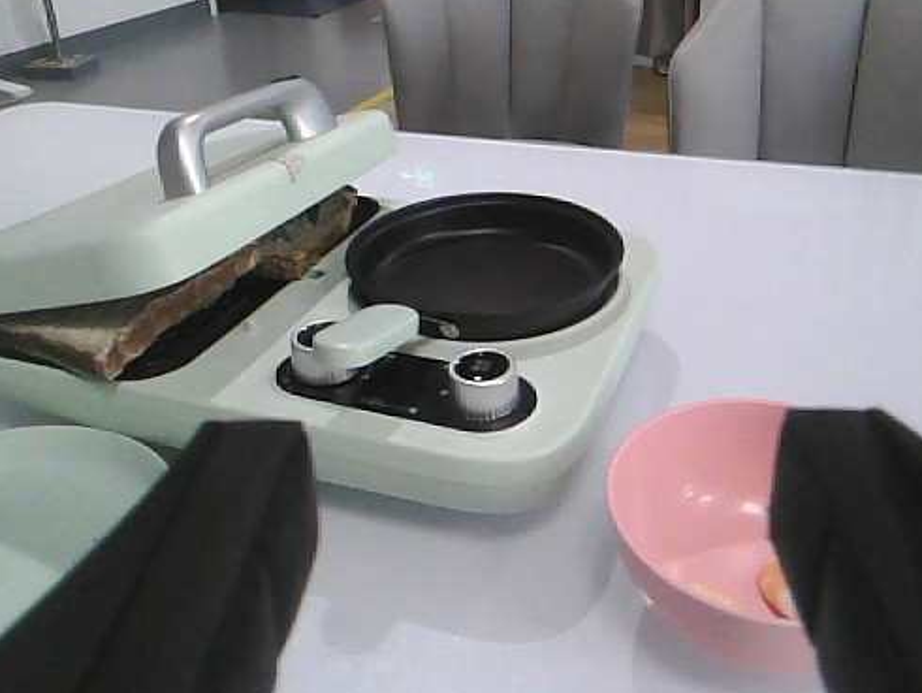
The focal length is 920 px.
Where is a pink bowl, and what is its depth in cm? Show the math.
Location: (678, 505)
Opposite edges: (692, 403), (718, 660)
Size in pixels = √((718 − 692)² + (660 − 403)²) = 258 px
Actual size ≈ 11.3 cm
Depth = focal length × actual size ÷ size in pixels = 920 × 11.3 ÷ 258 = 40.3 cm
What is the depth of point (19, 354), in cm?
48.5
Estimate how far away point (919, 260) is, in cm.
69.7
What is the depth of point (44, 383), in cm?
47.7
